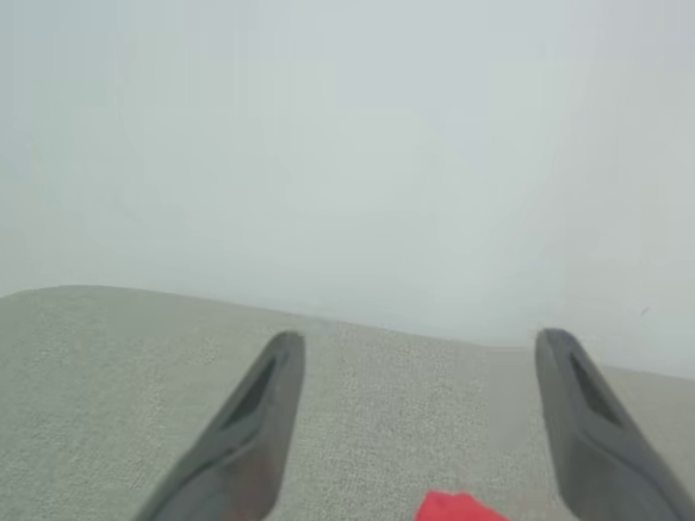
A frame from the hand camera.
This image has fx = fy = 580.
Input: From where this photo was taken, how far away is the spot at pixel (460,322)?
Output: 64.0 cm
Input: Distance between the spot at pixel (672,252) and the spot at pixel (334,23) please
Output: 41.5 cm
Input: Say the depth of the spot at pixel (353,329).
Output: 47.7 cm
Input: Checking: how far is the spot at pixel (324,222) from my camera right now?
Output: 62.7 cm
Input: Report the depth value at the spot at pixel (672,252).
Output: 58.6 cm
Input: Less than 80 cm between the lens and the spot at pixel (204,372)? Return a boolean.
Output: true
